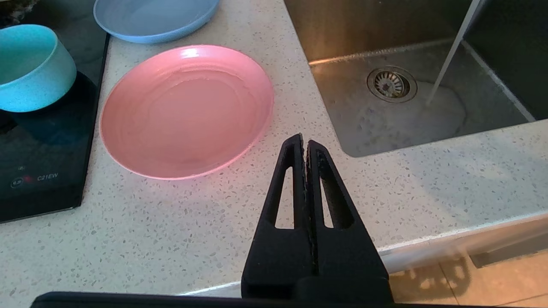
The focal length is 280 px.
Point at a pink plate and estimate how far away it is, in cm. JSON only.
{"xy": [186, 111], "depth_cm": 36.7}
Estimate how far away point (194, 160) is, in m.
0.324
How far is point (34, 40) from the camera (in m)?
0.392
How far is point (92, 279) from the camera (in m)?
0.254
